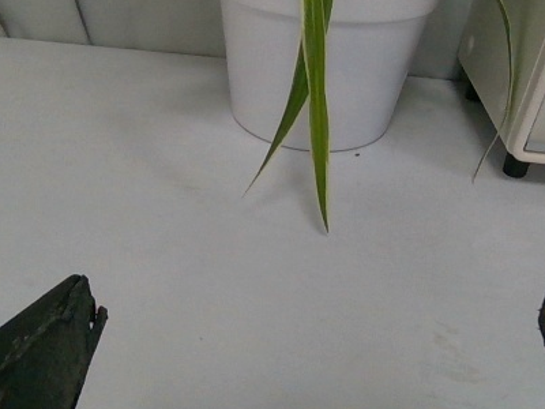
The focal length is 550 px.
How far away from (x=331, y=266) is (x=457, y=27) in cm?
33.0

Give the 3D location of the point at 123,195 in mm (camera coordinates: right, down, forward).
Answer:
(-102, -6, 370)

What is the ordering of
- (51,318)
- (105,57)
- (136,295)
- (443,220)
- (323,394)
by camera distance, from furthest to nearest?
1. (105,57)
2. (443,220)
3. (136,295)
4. (323,394)
5. (51,318)

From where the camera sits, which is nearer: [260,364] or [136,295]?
[260,364]

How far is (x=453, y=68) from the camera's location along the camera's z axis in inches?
22.22

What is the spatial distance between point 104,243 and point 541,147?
304 mm

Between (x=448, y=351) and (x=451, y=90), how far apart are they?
35.5 cm

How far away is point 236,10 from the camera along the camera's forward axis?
15.16 inches

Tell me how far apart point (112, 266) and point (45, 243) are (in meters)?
0.048

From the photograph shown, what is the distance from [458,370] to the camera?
26.8 cm

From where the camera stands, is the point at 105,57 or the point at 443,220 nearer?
the point at 443,220

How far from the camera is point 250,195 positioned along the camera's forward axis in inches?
14.97

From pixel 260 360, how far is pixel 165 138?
0.762ft

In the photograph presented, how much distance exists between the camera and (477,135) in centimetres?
48.3

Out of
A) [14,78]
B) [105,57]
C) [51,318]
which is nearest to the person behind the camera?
[51,318]

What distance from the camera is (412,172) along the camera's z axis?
424mm

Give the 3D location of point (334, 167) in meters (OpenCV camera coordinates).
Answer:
(0.048, -0.029, 0.420)

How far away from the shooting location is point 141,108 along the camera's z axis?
481mm

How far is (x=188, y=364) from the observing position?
0.259 metres

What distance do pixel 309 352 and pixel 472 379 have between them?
0.079 m

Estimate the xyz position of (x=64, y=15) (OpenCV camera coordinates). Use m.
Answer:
(-0.225, -0.204, 0.577)

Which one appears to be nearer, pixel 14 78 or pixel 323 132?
pixel 323 132

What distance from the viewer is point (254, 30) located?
0.384 meters
